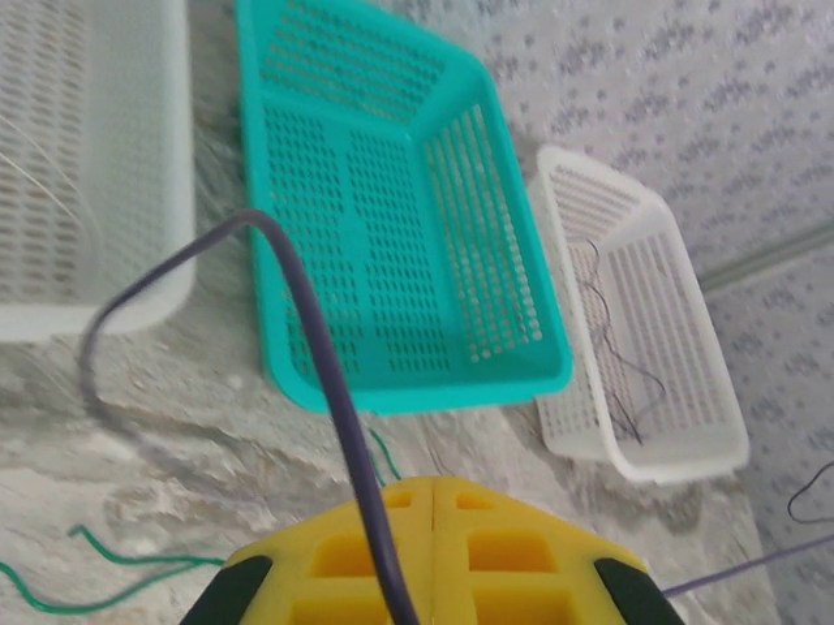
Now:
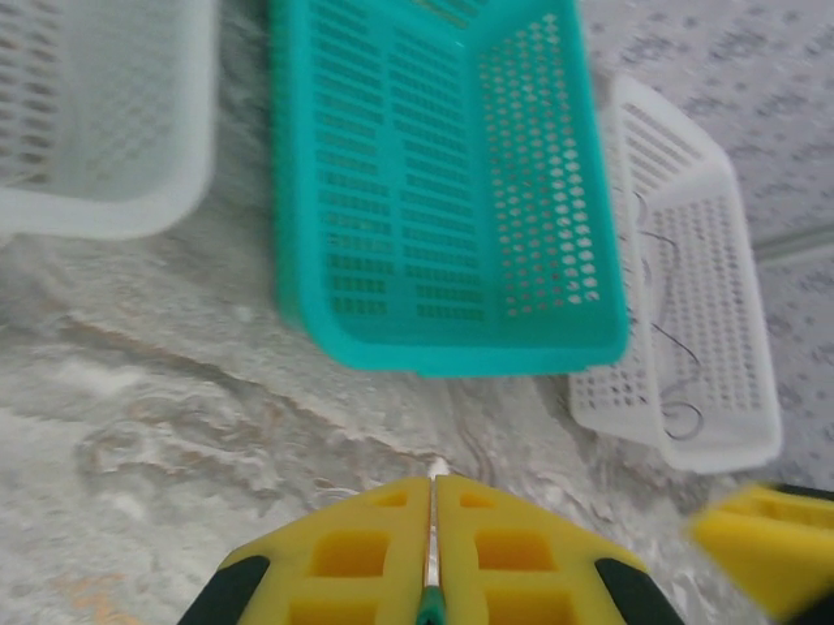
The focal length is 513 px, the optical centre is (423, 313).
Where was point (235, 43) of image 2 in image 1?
[215, 166]
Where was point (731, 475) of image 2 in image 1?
[723, 491]
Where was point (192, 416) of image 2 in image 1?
[197, 470]
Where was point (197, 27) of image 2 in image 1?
[179, 171]
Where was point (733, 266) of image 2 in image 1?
[682, 293]
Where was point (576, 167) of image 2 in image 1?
[511, 227]
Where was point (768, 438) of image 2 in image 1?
[734, 447]
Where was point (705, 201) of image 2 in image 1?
[649, 238]
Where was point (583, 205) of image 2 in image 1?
[520, 258]
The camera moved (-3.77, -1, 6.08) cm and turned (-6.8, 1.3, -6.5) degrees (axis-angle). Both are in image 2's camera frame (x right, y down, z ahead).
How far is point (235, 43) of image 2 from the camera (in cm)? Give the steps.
Same point in image 1: (215, 166)
Lens distortion: small
Without the rotation = (215, 166) rotated by (6.8, -1.3, 6.5) degrees = (214, 71)
Disparity in y = 71 - 43 = 28 px
Pixels from centre = 71 - 313 = -242 px
Depth = (focal length * move down - pixels from centre * move ahead) / disparity = (513 * (-1) - (-242) * 6.08) / 28 = (-513 - (-1471.36)) / 28 = 958.36 / 28 = 34.2 cm
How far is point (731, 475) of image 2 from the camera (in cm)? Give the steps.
Same point in image 1: (723, 491)
Lens distortion: small
Without the rotation = (723, 491) rotated by (6.8, -1.3, 6.5) degrees = (680, 454)
Disparity in x = 680 - 731 = -51 px
Pixels from centre = 680 - 423 = 257 px
Depth = (focal length * move right - pixels from centre * move ahead) / disparity = (513 * (-3.77) - 257 * 6.08) / (-51) = (-1934.01 - 1562.56) / (-51) = -3496.57 / (-51) = 68.6 cm
